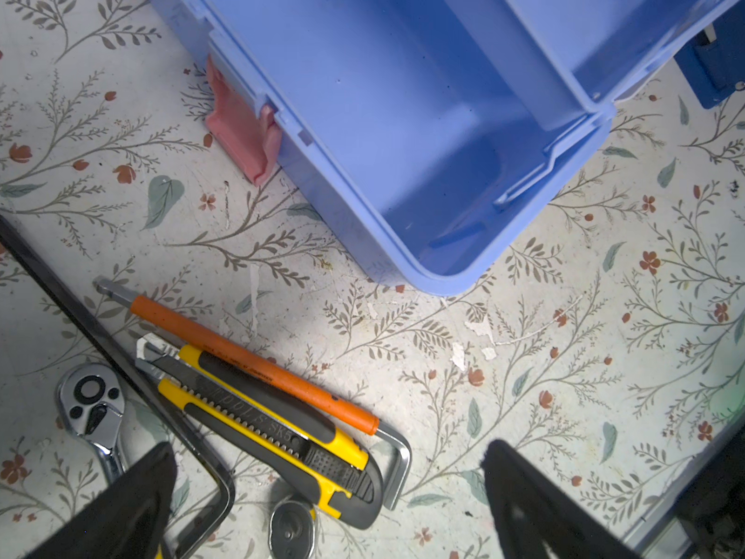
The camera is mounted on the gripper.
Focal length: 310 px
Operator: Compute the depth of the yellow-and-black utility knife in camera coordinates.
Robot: 18.0 centimetres.
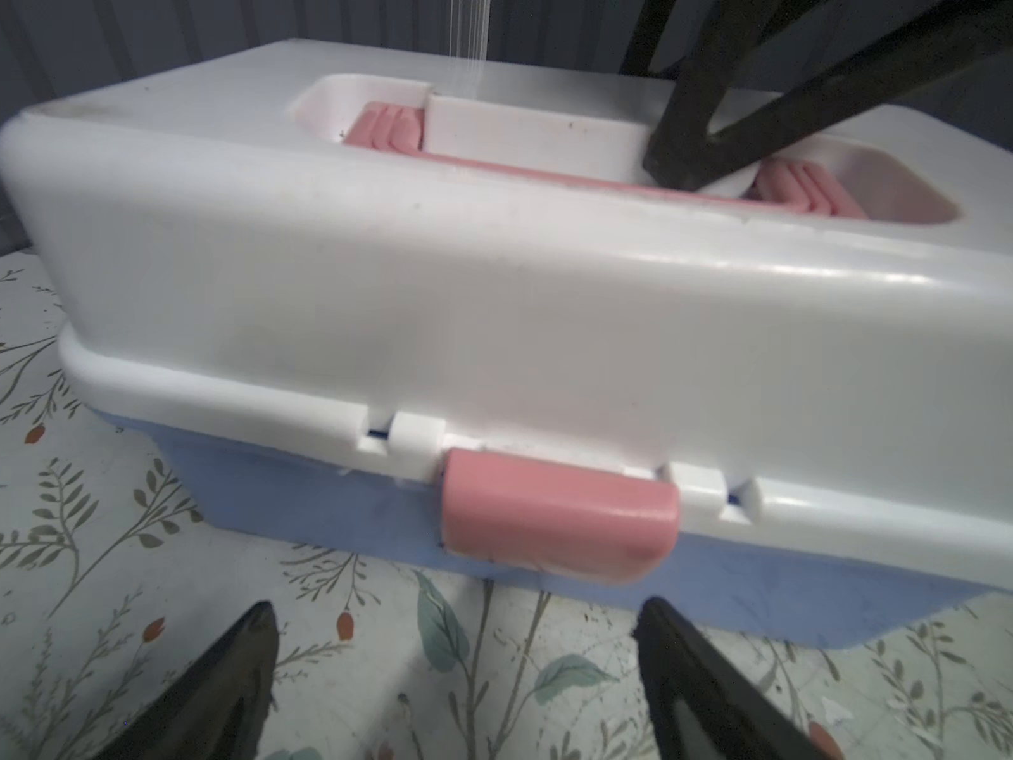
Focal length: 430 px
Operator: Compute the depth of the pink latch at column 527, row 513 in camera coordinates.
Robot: 9.0 centimetres.
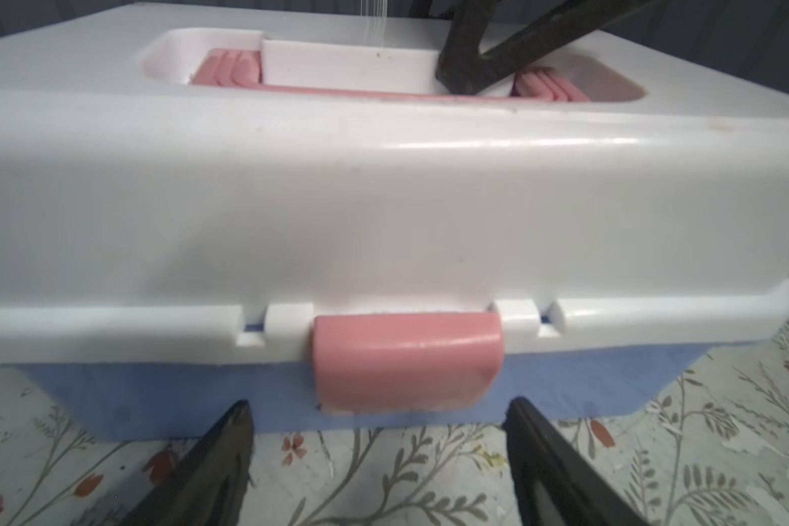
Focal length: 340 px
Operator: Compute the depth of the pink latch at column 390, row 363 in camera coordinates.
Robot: 8.4 centimetres.
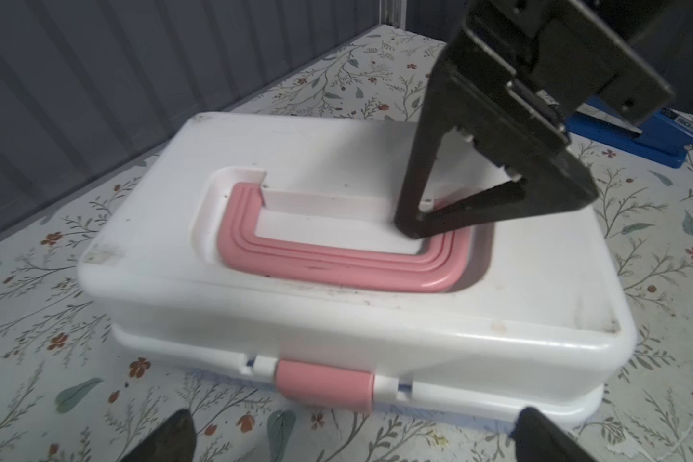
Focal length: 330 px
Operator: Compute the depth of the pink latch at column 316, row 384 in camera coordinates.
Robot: 16.1 centimetres.
